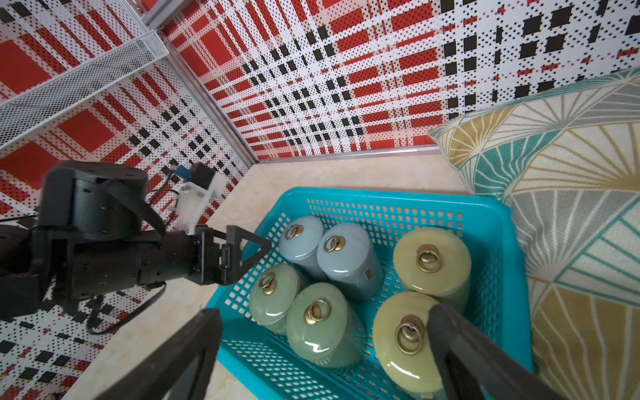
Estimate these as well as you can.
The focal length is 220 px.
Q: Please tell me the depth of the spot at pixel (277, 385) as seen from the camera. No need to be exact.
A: The spot at pixel (277, 385) is at a depth of 0.23 m.
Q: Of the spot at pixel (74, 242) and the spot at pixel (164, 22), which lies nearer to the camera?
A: For the spot at pixel (74, 242) versus the spot at pixel (164, 22), closer to the camera is the spot at pixel (74, 242).
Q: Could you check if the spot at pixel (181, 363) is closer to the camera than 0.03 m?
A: No.
